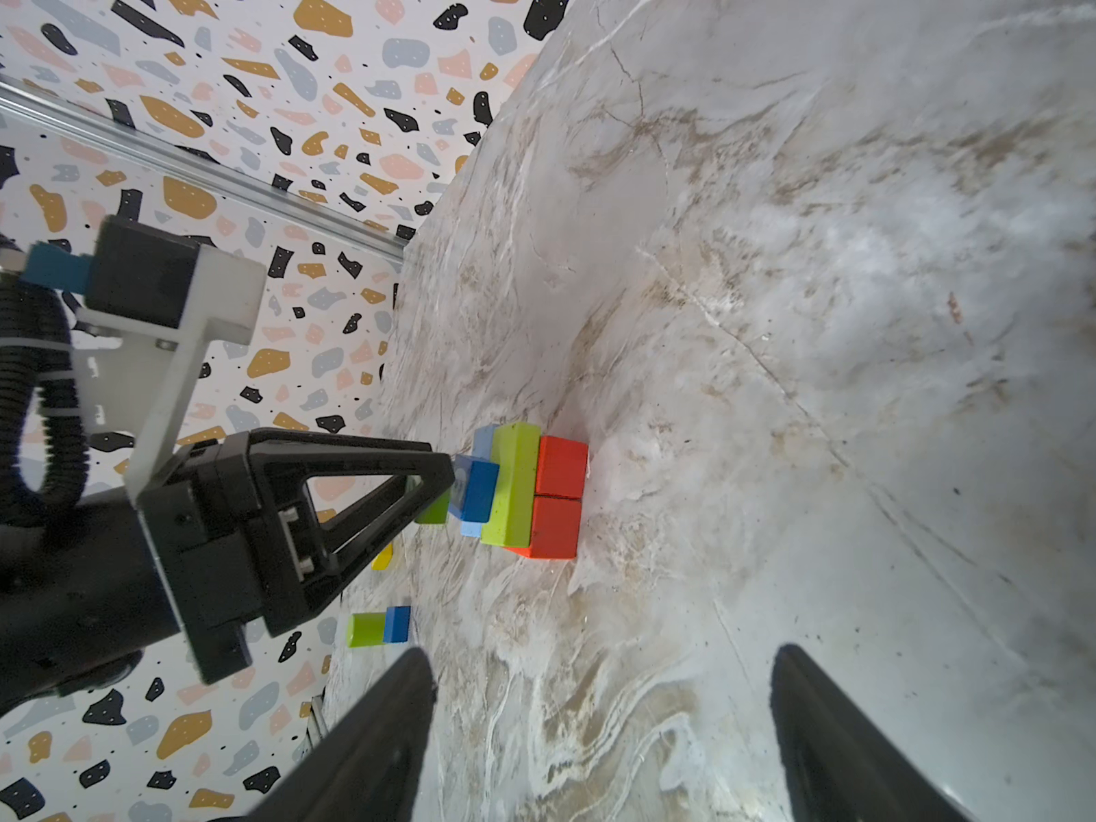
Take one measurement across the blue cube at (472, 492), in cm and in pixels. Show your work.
Physical size ≈ 3.1 cm
Edge pixels: (470, 521), (476, 458)
Size in pixels = sqrt((476 - 470)^2 + (521 - 458)^2) = 63 px
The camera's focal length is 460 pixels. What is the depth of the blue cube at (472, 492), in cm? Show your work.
Depth = focal length * physical size / size in pixels = 460 * 3.1 / 63 = 22.6 cm
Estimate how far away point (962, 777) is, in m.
0.113
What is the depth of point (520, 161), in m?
0.447
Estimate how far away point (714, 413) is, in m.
0.196
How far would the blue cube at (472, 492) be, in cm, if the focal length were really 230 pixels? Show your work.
Depth = focal length * physical size / size in pixels = 230 * 3.1 / 63 = 11.3 cm
